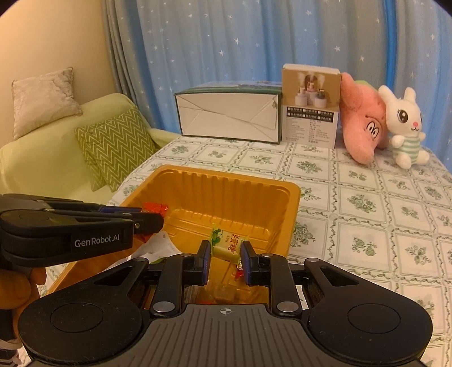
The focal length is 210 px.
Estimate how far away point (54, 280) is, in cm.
23.1
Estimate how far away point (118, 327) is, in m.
0.044
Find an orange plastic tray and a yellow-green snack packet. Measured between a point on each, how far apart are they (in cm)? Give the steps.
Orange plastic tray: at (258, 208), depth ≈ 28.3 cm
Yellow-green snack packet: at (225, 242), depth ≈ 15.2 cm
Difference across the image ≈ 4.7 cm
Depth difference = 28.3 − 15.2 = 13.1 cm
Total distance = √(difference across the image² + depth difference²) = √(4.7² + 13.1²) = 13.9 cm
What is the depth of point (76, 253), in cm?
8.3
